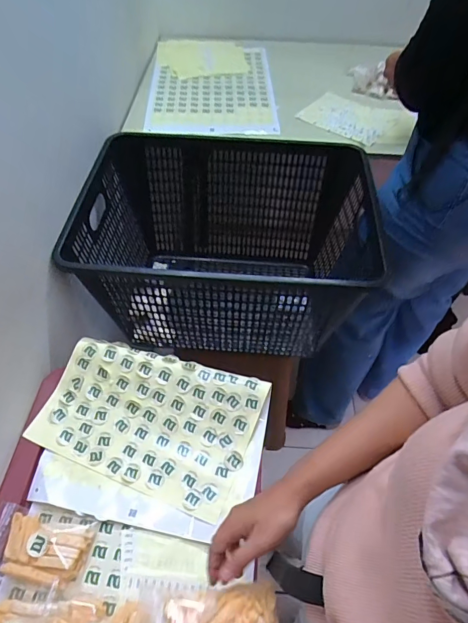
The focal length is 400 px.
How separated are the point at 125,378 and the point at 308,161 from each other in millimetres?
644

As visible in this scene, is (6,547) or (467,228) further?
(467,228)

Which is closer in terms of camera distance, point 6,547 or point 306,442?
point 6,547

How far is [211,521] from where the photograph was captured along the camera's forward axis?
526mm

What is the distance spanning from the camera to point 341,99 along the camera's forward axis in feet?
3.660

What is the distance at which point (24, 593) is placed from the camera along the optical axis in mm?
482

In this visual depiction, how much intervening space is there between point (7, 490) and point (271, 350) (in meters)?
0.563

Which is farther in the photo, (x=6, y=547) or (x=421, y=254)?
(x=421, y=254)

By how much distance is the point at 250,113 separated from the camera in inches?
42.34

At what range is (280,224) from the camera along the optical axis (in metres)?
1.080

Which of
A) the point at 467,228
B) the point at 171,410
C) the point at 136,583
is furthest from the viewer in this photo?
the point at 467,228

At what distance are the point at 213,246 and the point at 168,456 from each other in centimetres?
68.0

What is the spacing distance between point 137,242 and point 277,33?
4.286ft

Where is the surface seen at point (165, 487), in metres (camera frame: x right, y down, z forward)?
(-0.100, 0.257, 0.557)

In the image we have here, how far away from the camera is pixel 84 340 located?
66.3 centimetres

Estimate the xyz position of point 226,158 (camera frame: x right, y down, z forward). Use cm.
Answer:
(-1.9, -36.1, 97.5)

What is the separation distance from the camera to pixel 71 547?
494 millimetres

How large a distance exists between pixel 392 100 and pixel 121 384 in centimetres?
102.5

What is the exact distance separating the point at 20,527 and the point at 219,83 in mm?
1177

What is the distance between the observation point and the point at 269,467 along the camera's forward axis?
1277 millimetres

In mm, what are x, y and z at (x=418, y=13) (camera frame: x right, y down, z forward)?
(684, -1108, 1595)

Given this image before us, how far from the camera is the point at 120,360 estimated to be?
0.649 metres

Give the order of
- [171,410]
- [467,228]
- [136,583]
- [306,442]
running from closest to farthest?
1. [136,583]
2. [171,410]
3. [467,228]
4. [306,442]
